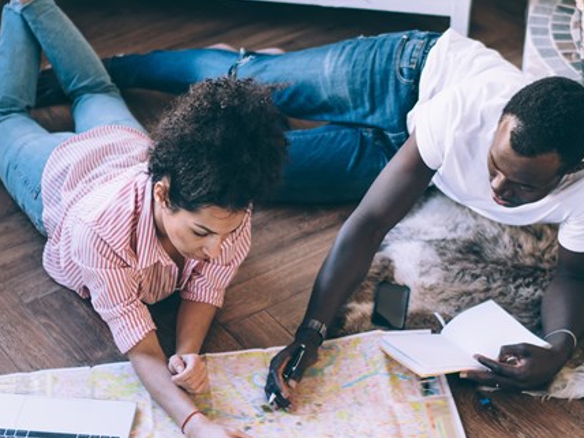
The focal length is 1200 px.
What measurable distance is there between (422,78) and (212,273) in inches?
24.1

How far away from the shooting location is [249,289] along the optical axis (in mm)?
2542

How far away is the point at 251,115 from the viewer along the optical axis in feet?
6.59

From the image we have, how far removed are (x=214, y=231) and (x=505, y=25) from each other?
5.52 feet

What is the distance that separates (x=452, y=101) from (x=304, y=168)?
0.55m

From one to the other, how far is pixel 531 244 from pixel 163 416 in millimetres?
910

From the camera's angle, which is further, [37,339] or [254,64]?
[254,64]

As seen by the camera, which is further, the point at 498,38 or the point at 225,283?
the point at 498,38

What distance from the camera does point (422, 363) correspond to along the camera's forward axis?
222cm

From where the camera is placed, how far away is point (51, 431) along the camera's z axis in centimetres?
214

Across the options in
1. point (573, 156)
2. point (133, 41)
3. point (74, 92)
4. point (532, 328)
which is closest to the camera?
point (573, 156)

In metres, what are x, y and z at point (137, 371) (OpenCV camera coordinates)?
(-0.29, 0.28, 2.21)

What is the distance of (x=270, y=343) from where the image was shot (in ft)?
7.87

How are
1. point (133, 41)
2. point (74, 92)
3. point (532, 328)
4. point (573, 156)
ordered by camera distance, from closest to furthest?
point (573, 156) → point (532, 328) → point (74, 92) → point (133, 41)

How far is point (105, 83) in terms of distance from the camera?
9.41ft

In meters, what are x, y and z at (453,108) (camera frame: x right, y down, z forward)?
(0.30, -0.20, 2.23)

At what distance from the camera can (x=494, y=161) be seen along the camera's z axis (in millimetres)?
2055

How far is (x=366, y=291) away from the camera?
2484mm

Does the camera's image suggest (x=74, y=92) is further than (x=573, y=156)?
Yes

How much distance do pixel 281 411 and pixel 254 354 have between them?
17 cm

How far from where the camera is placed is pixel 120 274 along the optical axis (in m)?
2.22

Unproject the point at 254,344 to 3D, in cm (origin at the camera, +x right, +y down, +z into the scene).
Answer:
(-8, 25, 240)

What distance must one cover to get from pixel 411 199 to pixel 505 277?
34cm
